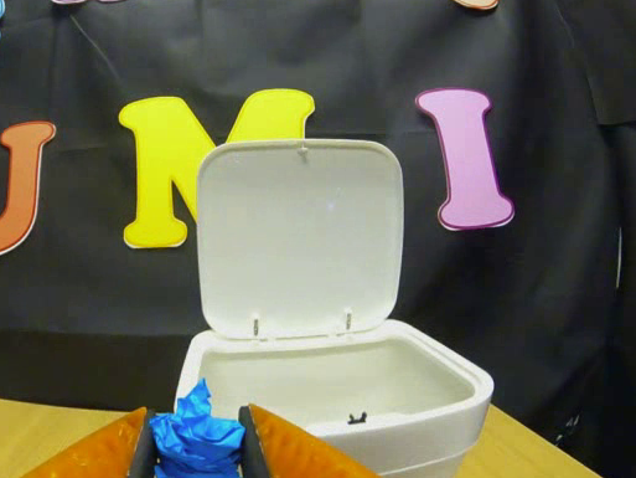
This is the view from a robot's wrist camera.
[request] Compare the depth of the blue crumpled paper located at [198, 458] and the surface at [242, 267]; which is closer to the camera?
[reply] the blue crumpled paper located at [198, 458]
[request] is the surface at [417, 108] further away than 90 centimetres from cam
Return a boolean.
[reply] false
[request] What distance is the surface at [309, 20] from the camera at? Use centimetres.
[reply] 66.5 centimetres
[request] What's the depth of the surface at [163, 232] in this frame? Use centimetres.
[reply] 59.9 centimetres
